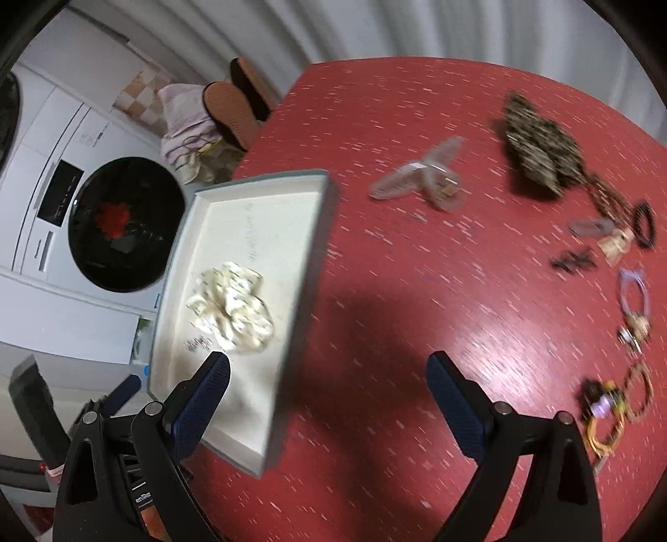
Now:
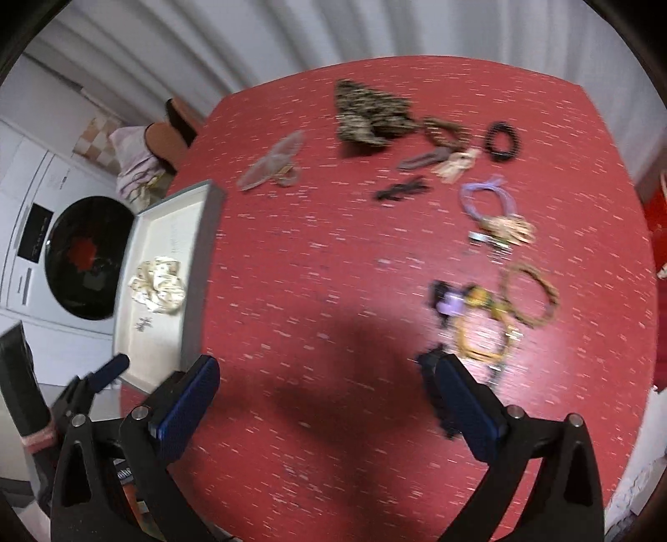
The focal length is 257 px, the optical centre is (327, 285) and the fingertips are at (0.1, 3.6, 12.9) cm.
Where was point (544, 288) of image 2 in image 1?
[646, 387]
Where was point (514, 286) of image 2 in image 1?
[631, 384]
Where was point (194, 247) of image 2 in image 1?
[305, 268]
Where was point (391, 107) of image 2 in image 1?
[574, 154]
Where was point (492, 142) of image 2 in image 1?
[639, 224]
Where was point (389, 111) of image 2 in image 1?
[573, 159]
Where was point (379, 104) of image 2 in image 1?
[563, 145]
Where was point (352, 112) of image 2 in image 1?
[533, 142]
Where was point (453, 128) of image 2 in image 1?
[617, 199]
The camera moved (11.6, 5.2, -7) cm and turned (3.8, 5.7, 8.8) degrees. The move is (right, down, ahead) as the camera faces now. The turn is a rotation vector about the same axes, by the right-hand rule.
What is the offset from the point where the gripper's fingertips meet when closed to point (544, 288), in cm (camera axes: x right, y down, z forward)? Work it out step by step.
Match in image 1: (646, 387)
Lens distortion: too large to triangulate
Depth by eye ≈ 16.1 cm
Right of the camera ≈ 18.6 cm
Down from the camera ≈ 0.3 cm
From the fingertips = (right, down, depth) − fingertips = (18.6, 0.3, 16.1) − (0.1, 3.6, 12.9) = (18.5, -3.3, 3.2) cm
Between the fingers? no
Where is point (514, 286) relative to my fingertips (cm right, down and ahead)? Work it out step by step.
Match in image 1: (631, 384)
Lens distortion: too large to triangulate
Depth by eye ≈ 17.3 cm
Right of the camera ≈ 15.7 cm
Down from the camera ≈ 0.1 cm
From the fingertips = (right, down, depth) − fingertips = (15.7, 0.1, 17.3) − (0.1, 3.6, 12.9) = (15.6, -3.5, 4.4) cm
Between the fingers? no
